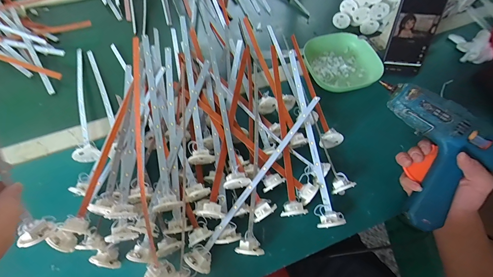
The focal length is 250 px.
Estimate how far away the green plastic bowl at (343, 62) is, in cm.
50.9
